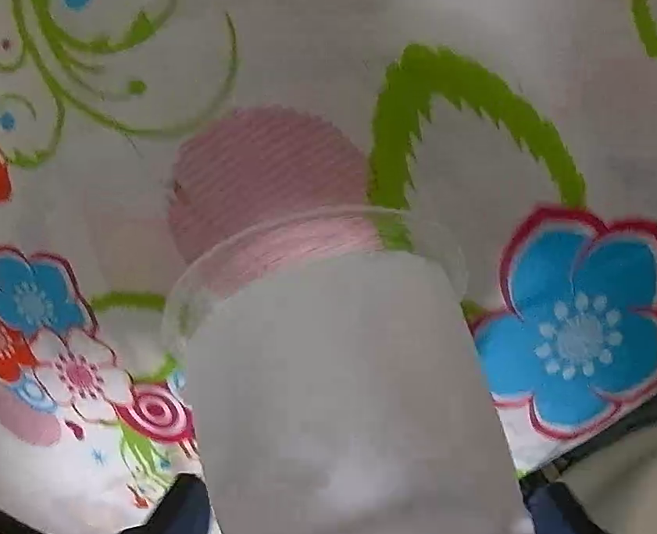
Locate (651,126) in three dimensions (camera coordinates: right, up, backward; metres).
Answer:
(0.091, 0.045, -0.112)

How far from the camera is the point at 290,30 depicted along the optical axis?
108 millimetres

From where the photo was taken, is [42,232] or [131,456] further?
[131,456]

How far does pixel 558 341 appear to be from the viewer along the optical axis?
5.67 inches

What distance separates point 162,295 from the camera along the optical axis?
0.462 ft

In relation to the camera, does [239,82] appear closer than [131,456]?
Yes

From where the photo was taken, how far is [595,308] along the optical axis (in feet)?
0.453

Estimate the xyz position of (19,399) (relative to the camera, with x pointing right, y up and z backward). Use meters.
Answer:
(-0.128, -0.047, -0.162)

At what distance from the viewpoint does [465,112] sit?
0.380 feet

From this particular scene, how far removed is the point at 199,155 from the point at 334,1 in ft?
0.171

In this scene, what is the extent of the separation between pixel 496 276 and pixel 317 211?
5.5 centimetres

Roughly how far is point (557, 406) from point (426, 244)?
83mm

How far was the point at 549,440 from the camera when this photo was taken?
0.164 m

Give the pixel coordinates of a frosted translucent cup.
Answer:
(354,442)

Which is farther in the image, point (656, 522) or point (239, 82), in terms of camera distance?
point (656, 522)

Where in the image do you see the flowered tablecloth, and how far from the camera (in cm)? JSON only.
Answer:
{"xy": [440, 42], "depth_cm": 10.8}

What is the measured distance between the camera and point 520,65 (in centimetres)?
10.9

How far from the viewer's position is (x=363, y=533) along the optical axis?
0.256ft

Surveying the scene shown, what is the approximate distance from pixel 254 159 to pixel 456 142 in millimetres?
52
